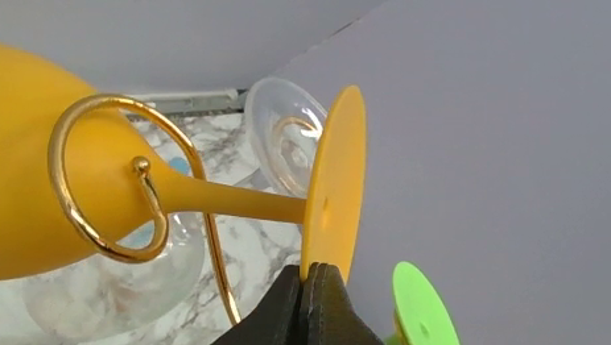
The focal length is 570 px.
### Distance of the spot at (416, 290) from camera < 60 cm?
Yes.

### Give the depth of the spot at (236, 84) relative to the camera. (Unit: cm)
Close to 86.6 cm.

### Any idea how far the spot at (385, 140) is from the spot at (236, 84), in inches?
9.4 in or so.

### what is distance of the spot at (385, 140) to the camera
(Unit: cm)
Its depth is about 81.5 cm.

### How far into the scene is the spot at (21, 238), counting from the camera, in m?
Maybe 0.149 m.

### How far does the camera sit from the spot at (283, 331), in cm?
That's 9.5 cm.

